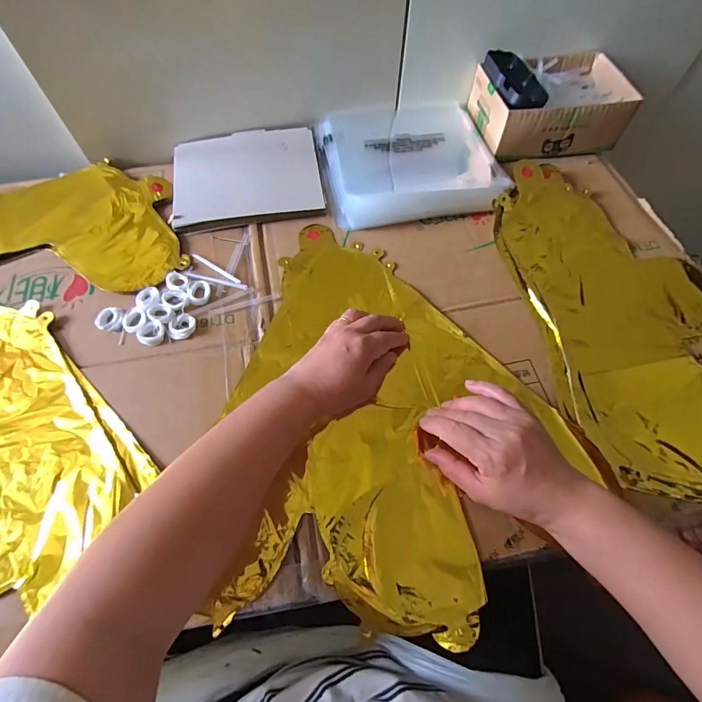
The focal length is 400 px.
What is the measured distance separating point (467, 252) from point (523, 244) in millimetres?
71

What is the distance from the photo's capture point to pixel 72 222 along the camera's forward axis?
0.520 meters

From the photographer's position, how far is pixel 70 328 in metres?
0.442

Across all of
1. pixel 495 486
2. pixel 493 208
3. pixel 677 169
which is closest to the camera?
pixel 495 486

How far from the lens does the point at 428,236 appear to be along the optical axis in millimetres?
508

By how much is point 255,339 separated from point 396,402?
167 mm

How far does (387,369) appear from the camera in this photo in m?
0.406

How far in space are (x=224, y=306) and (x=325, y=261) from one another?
132 millimetres

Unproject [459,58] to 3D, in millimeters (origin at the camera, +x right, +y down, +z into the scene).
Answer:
(182, -489, 670)

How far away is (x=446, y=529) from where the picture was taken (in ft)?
1.130

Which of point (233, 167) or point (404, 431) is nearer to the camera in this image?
point (404, 431)

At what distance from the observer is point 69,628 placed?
0.607ft

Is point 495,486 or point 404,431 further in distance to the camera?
point 404,431

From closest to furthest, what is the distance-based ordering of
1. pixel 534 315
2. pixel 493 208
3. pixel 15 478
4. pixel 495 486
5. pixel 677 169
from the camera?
pixel 495 486, pixel 15 478, pixel 534 315, pixel 493 208, pixel 677 169

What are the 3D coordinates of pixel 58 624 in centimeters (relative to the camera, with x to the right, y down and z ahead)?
(-14.1, 13.2, 18.6)

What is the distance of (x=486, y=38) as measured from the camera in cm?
65.0

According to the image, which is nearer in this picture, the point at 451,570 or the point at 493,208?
the point at 451,570

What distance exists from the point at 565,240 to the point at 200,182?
1.590 feet

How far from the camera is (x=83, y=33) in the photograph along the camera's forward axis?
477mm

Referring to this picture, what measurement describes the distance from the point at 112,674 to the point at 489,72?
0.712 meters

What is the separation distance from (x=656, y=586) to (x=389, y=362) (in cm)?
26.4

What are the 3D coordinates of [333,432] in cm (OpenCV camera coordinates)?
(-1.7, 7.9, 38.4)

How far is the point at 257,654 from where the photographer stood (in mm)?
422
